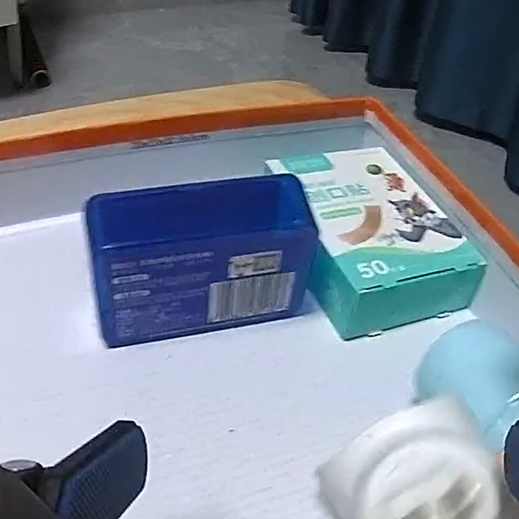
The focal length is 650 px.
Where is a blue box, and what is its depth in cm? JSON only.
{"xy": [203, 256], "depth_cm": 23.3}
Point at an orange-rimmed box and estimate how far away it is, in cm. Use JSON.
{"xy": [242, 411], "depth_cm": 24.2}
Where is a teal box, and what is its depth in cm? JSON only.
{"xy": [395, 260], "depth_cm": 27.3}
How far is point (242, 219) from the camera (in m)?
0.25
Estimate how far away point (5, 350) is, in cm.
24.5
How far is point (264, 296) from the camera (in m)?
0.26
